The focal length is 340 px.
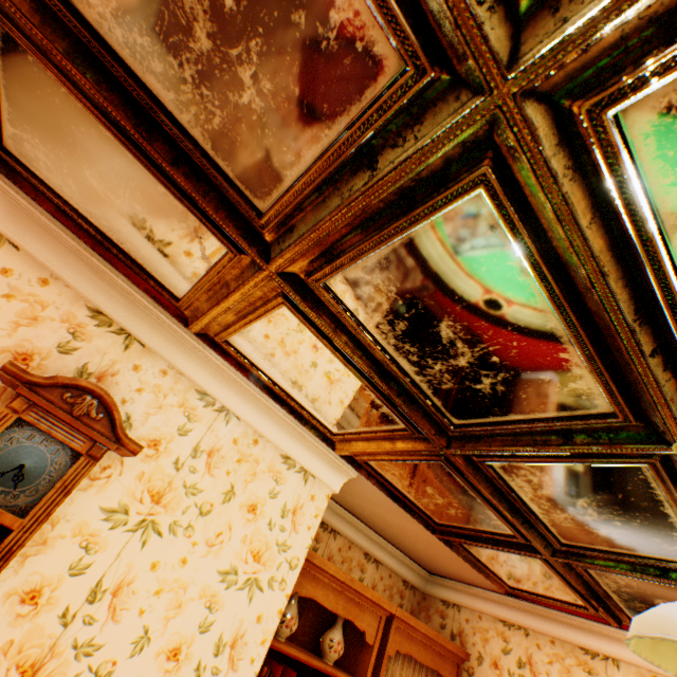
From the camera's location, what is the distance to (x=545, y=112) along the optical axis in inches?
29.7

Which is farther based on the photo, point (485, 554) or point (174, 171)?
point (485, 554)

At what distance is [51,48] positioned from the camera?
3.62ft

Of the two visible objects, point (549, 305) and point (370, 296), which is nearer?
point (549, 305)

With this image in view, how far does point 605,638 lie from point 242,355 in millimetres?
4273

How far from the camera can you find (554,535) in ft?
7.54

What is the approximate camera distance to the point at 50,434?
60.7 inches

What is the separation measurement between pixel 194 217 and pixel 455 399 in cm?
147

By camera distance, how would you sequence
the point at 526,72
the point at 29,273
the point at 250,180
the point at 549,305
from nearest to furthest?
the point at 526,72 < the point at 549,305 < the point at 250,180 < the point at 29,273

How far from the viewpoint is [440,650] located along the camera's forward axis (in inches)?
141

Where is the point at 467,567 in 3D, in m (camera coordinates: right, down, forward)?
(1.43, 2.56, 3.78)

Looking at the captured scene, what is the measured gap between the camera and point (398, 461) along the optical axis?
7.84 feet

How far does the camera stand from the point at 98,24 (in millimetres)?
1036

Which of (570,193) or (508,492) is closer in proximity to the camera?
(570,193)

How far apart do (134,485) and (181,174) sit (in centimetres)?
172

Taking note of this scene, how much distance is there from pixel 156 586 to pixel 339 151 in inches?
93.8

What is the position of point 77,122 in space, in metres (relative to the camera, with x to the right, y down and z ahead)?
(-1.04, -0.86, 1.35)

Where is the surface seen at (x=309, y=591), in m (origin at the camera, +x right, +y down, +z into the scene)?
(-0.24, 2.10, 2.81)

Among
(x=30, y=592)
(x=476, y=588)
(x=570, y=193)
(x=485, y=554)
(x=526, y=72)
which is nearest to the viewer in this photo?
(x=526, y=72)

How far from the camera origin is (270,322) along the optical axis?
182cm

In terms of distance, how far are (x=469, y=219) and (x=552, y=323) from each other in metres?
0.47

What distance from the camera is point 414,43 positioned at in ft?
2.49

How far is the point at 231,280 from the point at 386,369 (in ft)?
2.91
